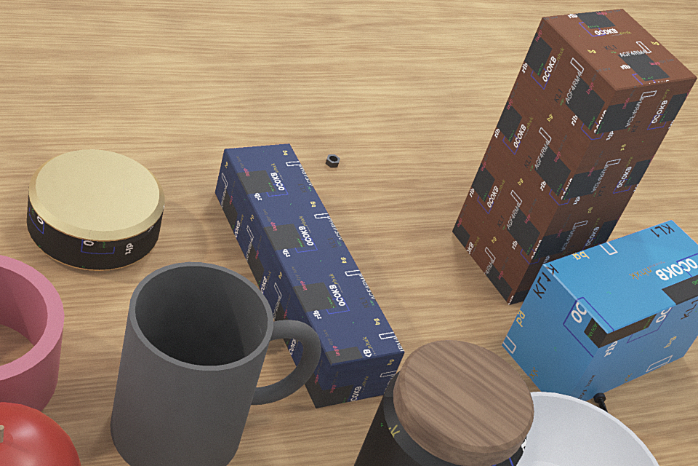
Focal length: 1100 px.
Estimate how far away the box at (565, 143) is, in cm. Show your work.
Real span ≈ 20.2 cm
Edge pixels: (490, 280), (634, 20)
Apparent span = √((634 - 490)² + (280 - 20)²) = 297 px
Depth = focal length · real span / apparent span = 1100 · 20.2 / 297 = 74.8 cm
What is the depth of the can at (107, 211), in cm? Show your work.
Real span ≈ 8.2 cm
Edge pixels: (28, 204), (162, 216)
Apparent span = √((162 - 28)² + (216 - 204)²) = 135 px
Depth = focal length · real span / apparent span = 1100 · 8.2 / 135 = 66.8 cm
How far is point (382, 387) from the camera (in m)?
0.67
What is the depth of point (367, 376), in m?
0.66
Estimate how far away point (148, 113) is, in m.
0.82
